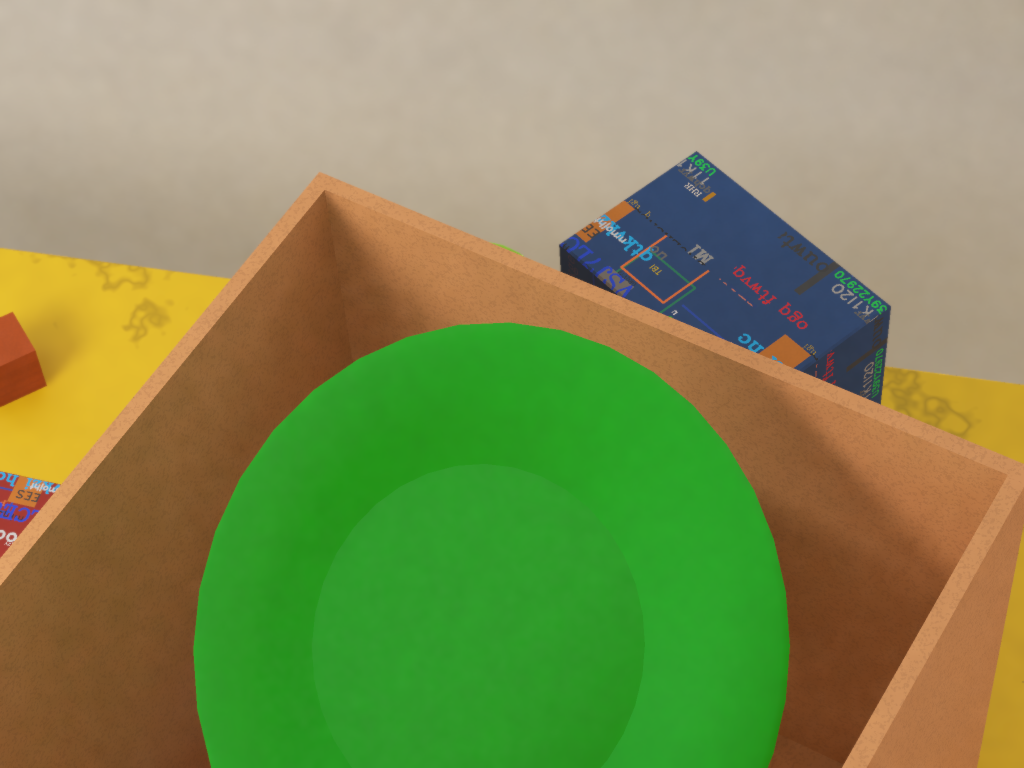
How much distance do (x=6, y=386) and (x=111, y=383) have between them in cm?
4.4

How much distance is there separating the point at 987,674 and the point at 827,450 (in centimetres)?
10.4

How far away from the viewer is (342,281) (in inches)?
35.20

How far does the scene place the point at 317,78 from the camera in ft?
4.163

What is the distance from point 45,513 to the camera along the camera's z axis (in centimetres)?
78.1

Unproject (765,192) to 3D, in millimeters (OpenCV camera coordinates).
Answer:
(126, -95, 1266)

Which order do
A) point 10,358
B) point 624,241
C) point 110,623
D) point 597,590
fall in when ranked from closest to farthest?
point 597,590 → point 110,623 → point 624,241 → point 10,358

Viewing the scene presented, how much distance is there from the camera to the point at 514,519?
77.4 centimetres

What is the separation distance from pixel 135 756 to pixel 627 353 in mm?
231

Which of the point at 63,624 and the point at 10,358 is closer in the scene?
the point at 63,624

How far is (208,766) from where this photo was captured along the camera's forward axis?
95.7cm

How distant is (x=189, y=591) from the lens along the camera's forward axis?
884 millimetres

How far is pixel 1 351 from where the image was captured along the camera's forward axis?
1.073 meters

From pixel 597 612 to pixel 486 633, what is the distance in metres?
0.038

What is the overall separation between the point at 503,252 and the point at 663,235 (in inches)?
3.29

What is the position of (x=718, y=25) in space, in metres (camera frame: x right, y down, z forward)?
(0.096, -0.166, 1.181)

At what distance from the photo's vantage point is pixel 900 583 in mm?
847

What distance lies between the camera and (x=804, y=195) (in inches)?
49.66

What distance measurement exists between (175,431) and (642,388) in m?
0.159

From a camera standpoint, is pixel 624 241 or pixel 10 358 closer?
pixel 624 241

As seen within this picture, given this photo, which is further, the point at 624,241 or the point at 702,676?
the point at 624,241

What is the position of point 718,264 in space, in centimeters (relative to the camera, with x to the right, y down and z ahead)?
(7.2, -4.2, 88.8)

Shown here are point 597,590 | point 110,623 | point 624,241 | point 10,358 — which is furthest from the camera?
point 10,358
